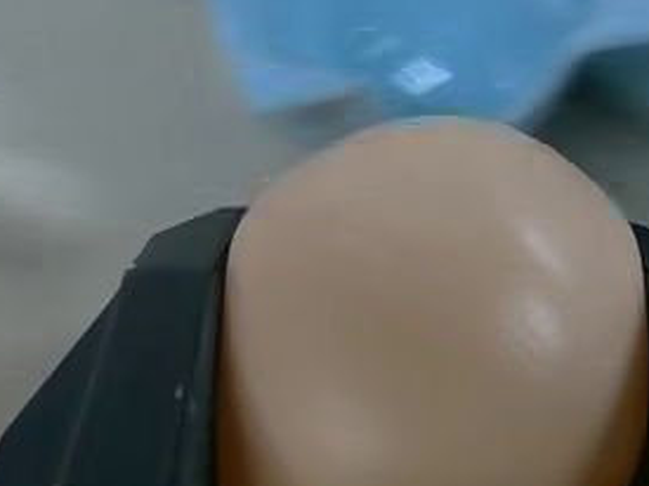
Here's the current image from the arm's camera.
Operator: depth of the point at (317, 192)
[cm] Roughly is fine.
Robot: 8 cm
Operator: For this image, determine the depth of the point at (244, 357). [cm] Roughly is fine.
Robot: 8 cm
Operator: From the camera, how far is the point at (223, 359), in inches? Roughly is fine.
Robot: 3 in
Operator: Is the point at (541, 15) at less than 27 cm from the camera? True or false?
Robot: true
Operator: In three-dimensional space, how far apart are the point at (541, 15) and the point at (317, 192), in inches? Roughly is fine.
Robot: 2 in
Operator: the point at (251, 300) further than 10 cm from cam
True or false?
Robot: false
